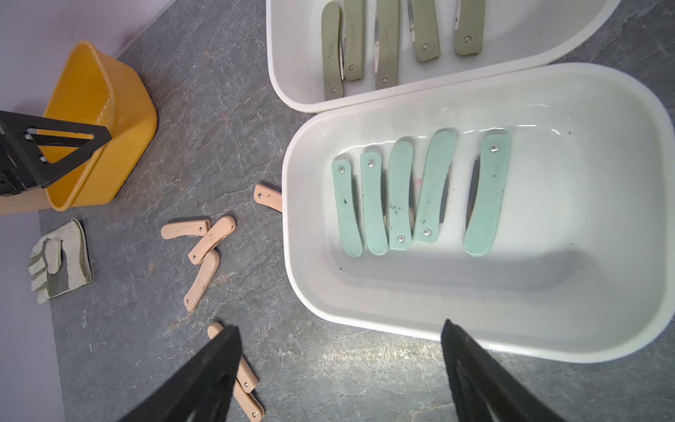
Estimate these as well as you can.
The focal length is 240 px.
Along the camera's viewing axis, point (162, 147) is 37.8 centimeters out.
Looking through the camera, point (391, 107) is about 18.5 centimeters away.
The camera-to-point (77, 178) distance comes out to 39.4 centimeters.
